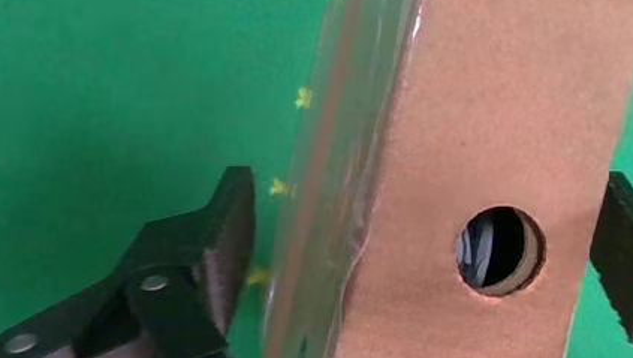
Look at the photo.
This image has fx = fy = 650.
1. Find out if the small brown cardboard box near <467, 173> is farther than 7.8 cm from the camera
yes
